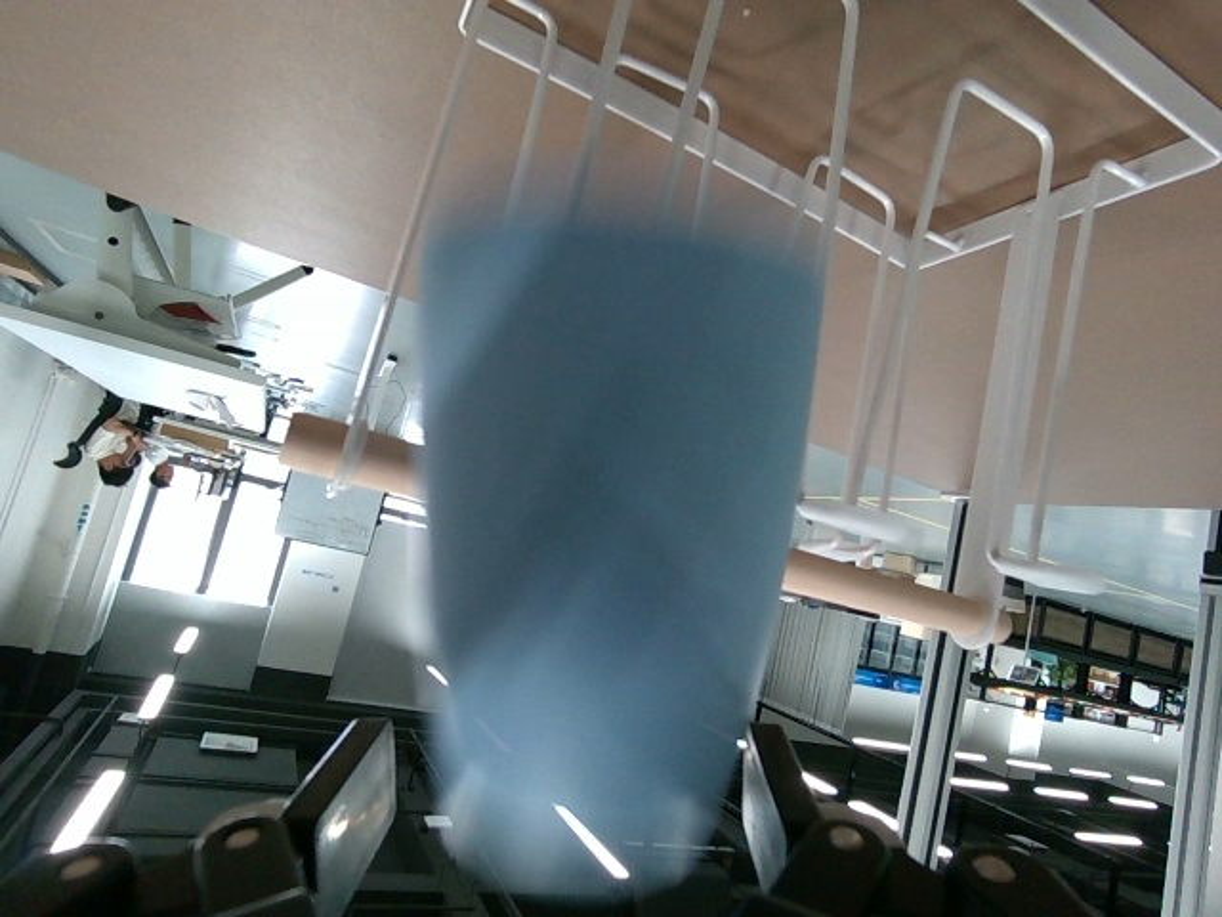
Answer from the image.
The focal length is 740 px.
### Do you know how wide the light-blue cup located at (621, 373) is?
My estimate is 2.5 inches.

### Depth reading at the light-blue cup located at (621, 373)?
5.1 inches or so.

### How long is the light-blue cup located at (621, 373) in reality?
close to 4.4 inches

